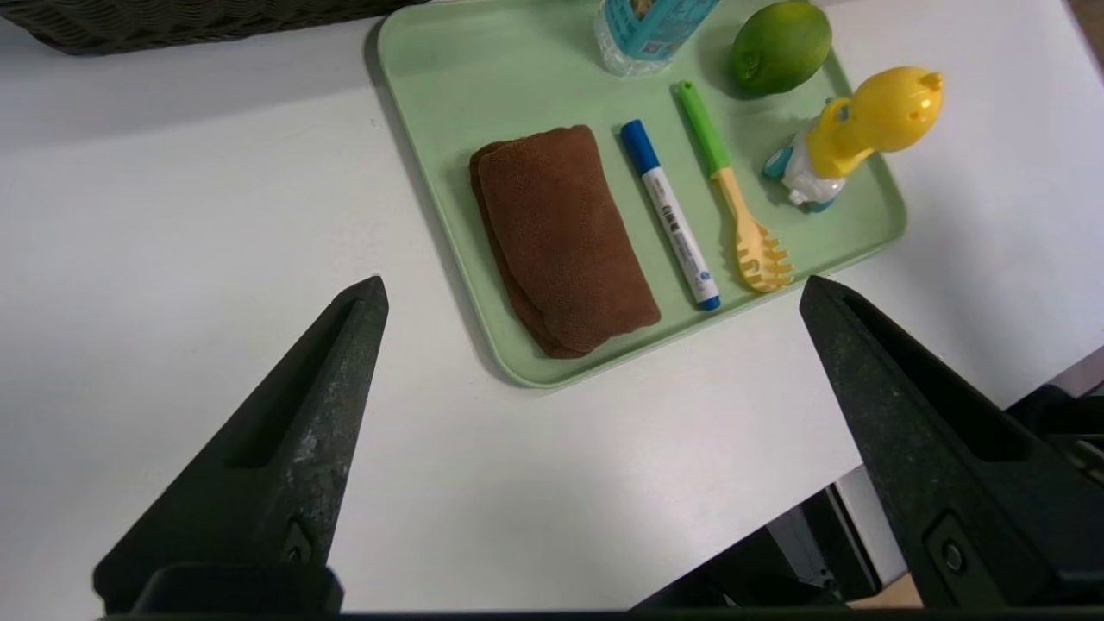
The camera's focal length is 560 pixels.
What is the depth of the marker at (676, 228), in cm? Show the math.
Actual size ≈ 14.4 cm
Endpoints: (628, 124), (713, 308)
Size in the image = sqrt((713 - 628)^2 + (308 - 124)^2) = 203 px
Distance = focal length * actual size / size in the image = 560 * 14.4 / 203 = 39.7 cm
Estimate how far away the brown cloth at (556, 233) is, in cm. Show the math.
Actual size ≈ 12.8 cm
Endpoints: (521, 139), (599, 344)
Size in the image = sqrt((599 - 521)^2 + (344 - 139)^2) = 219 px
Distance = focal length * actual size / size in the image = 560 * 12.8 / 219 = 32.7 cm
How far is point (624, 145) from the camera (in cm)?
40.7
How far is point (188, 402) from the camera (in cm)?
29.5
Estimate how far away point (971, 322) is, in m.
0.482
